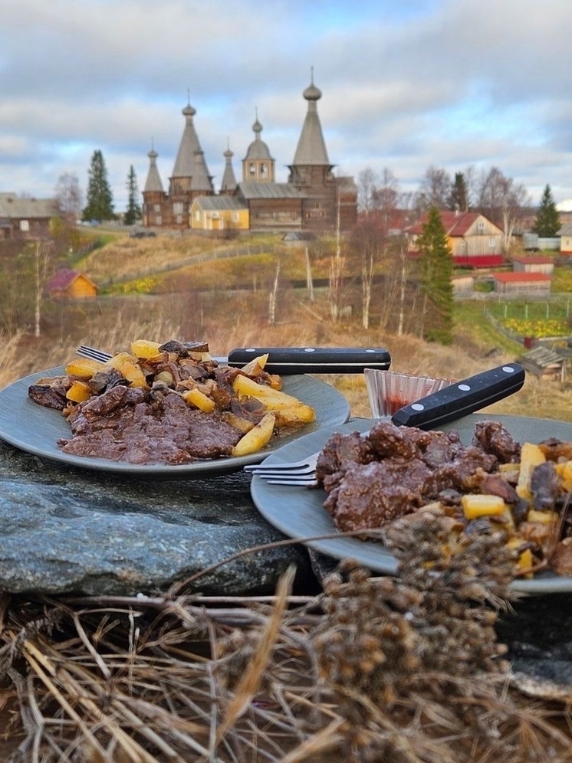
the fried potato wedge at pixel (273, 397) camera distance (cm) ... 81.8
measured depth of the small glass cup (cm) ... 84.5
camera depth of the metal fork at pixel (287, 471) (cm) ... 68.9
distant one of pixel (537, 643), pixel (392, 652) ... pixel (537, 643)
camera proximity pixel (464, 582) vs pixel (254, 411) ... pixel (464, 582)
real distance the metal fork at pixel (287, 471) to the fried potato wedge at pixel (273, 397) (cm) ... 13.7
